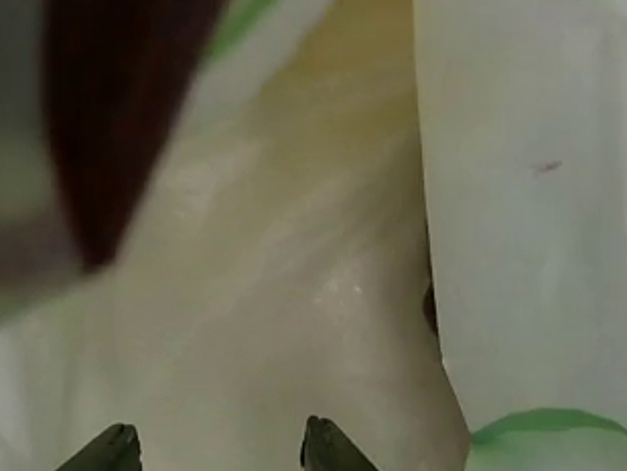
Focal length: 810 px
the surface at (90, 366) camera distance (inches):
8
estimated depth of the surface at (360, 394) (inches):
8
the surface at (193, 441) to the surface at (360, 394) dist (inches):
2
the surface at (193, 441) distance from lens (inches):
8
